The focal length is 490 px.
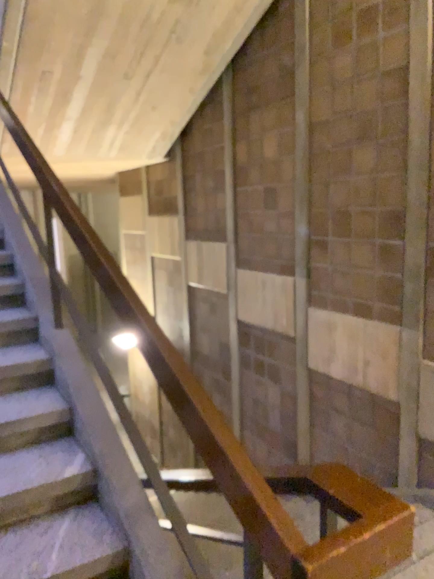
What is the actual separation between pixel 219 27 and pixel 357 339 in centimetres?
310

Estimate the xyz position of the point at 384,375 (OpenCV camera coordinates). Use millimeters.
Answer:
(1338, 734, 3895)

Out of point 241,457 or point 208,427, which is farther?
point 208,427

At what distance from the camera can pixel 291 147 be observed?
4.51 metres

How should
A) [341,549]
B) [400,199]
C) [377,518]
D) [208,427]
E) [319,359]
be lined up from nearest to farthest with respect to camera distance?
[341,549], [377,518], [208,427], [400,199], [319,359]

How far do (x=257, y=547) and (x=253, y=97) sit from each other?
465 centimetres

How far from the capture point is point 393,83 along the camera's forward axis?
352cm

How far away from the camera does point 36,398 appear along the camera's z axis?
231 cm

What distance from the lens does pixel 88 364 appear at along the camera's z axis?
2230mm

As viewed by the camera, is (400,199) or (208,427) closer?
(208,427)

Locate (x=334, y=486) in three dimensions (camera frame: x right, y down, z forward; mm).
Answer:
(283, 486, 1171)

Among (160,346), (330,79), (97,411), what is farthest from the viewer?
(330,79)

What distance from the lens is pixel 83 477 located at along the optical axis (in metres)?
1.99

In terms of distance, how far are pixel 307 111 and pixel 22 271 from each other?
2.78 meters

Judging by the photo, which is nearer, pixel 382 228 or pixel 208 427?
pixel 208 427

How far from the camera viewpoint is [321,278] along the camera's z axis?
4.44 m

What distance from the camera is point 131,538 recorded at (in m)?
1.79

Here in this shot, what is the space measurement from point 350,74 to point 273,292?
2.12m

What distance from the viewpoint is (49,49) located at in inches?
168

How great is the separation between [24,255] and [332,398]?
2908 millimetres

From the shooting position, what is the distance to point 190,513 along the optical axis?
2832 mm

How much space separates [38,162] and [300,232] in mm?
2696

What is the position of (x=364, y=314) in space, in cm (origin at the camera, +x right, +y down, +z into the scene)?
(121, 26, 402)
